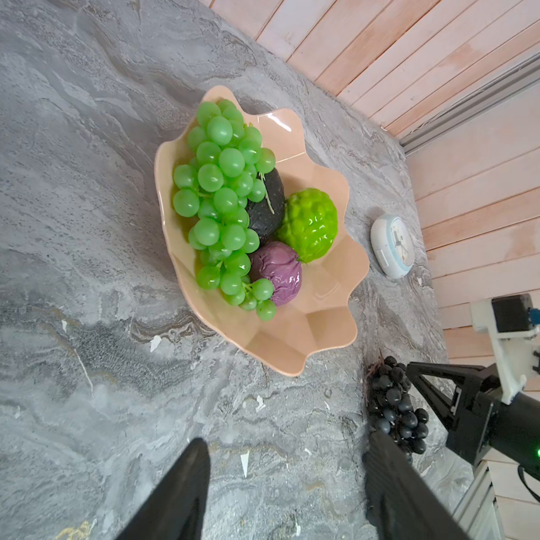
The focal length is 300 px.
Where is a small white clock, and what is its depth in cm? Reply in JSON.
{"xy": [392, 242], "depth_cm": 50.1}
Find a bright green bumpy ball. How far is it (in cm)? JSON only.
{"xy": [308, 229], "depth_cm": 30.1}
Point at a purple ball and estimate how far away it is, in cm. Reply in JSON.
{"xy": [275, 257], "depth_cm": 28.3}
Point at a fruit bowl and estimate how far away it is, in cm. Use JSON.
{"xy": [313, 325], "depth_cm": 32.3}
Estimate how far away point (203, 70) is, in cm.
34.3
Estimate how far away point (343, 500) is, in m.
0.353
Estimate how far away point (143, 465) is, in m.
0.222
